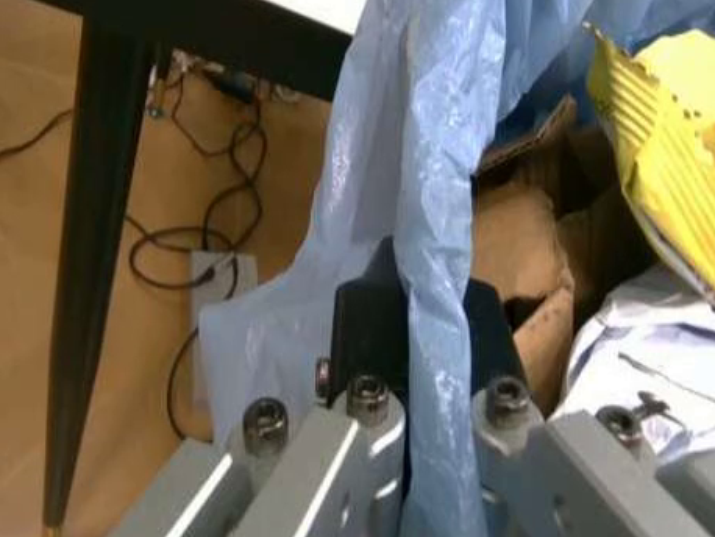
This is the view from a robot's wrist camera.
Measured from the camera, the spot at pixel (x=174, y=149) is 120.3 centimetres away.
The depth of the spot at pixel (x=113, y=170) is 39.2 centimetres.
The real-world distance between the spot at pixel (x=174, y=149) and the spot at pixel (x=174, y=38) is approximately 98.1 centimetres.
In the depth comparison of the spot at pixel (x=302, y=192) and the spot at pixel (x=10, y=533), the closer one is the spot at pixel (x=10, y=533).
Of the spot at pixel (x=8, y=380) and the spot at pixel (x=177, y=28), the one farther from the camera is the spot at pixel (x=8, y=380).
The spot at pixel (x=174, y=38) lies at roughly 28.7 centimetres from the camera.
